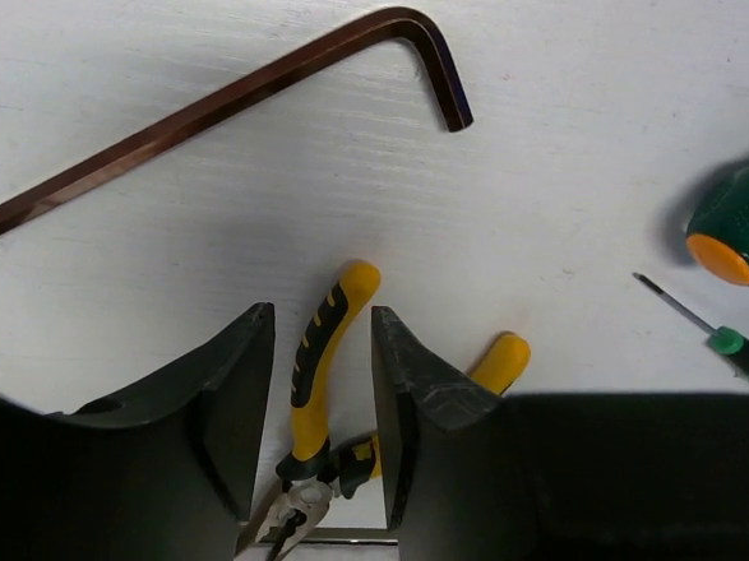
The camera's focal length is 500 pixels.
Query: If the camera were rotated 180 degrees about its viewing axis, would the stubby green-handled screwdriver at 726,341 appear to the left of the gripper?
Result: yes
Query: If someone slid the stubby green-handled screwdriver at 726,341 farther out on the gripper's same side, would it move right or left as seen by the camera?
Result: right
